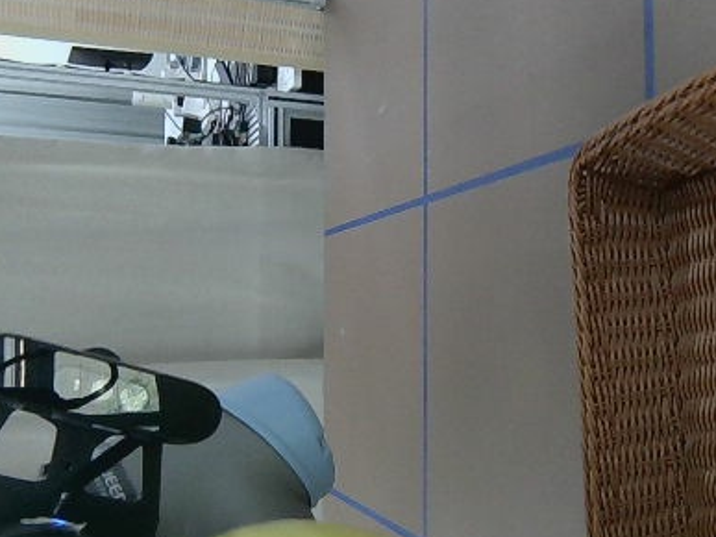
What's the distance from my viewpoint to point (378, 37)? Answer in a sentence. It's about 46.2in away.
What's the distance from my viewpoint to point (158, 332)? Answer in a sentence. It's about 67.1in away.
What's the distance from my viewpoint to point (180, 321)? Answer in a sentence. It's about 67.8in away.
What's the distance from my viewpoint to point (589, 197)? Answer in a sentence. It's about 23.9in away.
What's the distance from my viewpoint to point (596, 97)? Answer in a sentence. It's about 27.4in away.
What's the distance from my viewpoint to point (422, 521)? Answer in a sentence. It's about 39.4in away.
